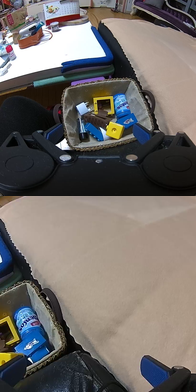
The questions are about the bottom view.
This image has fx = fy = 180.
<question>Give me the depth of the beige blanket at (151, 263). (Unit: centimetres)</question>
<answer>26.6</answer>
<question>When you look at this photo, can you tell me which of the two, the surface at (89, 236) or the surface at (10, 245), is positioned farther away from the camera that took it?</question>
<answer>surface at (10, 245)</answer>
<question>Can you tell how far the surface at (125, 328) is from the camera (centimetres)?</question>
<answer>22.0</answer>
